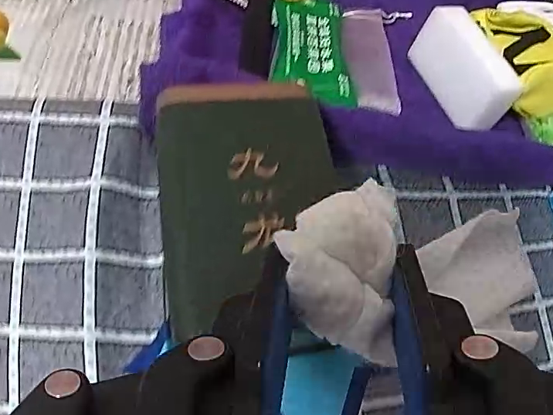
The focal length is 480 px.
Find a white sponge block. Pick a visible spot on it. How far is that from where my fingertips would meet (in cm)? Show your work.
Where the fingertips would meet: pixel (338, 261), depth ≈ 13.1 cm
White sponge block: pixel (452, 56), depth ≈ 31.3 cm
Forward = object depth - fingertip depth = 31.3 - 13.1 = 18.2 cm
Right of the fingertips ≈ 7.7 cm
Down from the fingertips ≈ -9.0 cm
Distance = √(forward² + right² + down²) = √(18.2² + 7.7² + (-9.0)²) = 21.7 cm
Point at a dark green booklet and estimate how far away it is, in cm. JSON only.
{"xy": [242, 153], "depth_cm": 20.1}
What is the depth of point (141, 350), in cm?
19.0
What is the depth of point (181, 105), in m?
0.209
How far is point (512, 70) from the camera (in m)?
0.302
